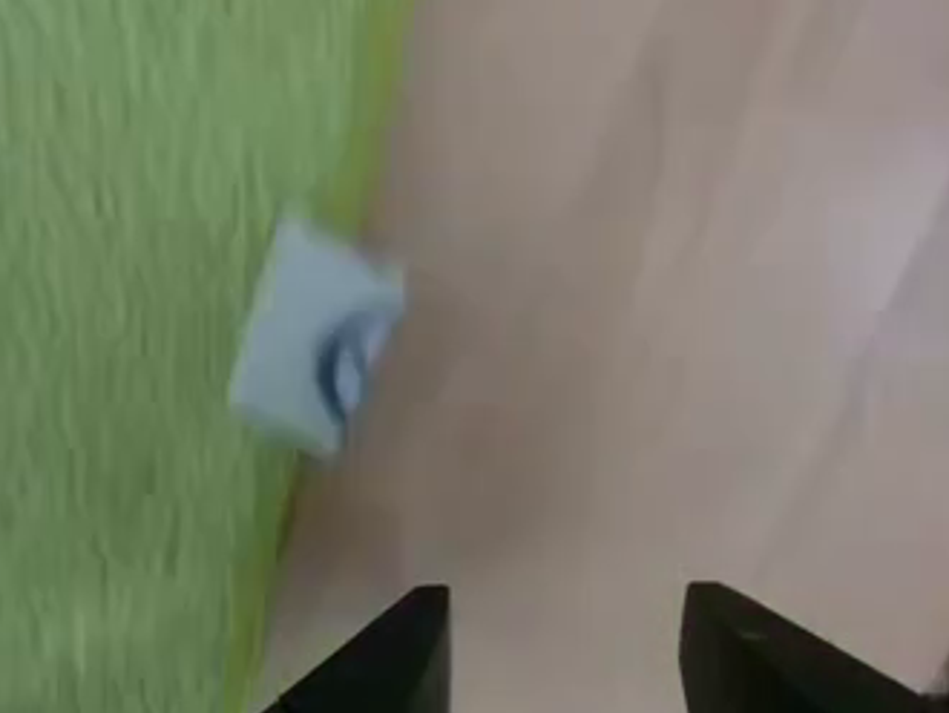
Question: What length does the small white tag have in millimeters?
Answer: 23 mm

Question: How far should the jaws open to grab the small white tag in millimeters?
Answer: 15 mm

